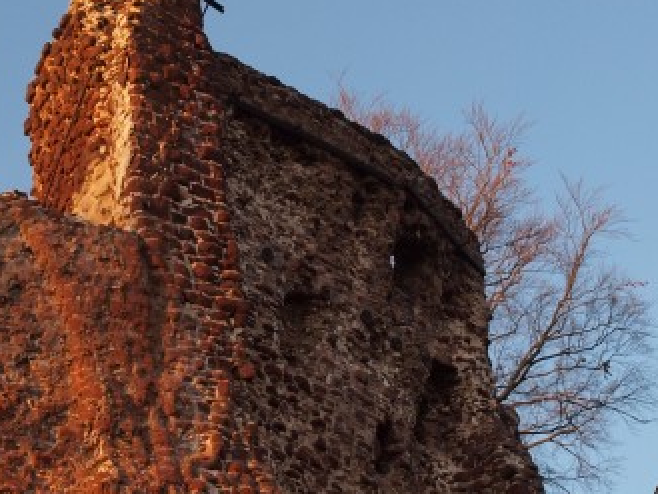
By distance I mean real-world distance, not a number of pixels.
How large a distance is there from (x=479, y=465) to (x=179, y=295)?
152 inches

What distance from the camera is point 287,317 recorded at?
59.9 ft

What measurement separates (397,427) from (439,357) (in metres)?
1.18

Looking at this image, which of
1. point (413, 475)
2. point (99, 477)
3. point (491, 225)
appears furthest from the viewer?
point (491, 225)

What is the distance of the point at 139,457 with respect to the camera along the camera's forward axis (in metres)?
15.5

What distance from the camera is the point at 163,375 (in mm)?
16022

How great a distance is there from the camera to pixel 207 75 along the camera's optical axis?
59.5ft

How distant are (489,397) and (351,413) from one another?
1954 millimetres

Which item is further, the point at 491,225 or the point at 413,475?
the point at 491,225

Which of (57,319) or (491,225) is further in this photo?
(491,225)

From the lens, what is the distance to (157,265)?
54.4ft

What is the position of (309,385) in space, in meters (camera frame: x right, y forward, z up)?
(-0.16, 17.86, -1.12)

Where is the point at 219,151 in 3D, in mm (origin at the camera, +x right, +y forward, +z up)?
(-889, 17745, 776)

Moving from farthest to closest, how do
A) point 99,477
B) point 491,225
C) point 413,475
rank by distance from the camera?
point 491,225
point 413,475
point 99,477

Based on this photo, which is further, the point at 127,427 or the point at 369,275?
the point at 369,275

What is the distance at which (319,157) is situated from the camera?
19.2 m

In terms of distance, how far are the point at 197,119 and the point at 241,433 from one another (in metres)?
2.99

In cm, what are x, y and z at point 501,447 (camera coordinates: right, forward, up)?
(148, 1916, -173)

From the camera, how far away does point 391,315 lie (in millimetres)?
19239

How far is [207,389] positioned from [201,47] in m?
3.46

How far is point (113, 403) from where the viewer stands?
1564 cm

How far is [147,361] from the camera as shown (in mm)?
16030

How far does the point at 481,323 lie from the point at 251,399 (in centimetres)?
373
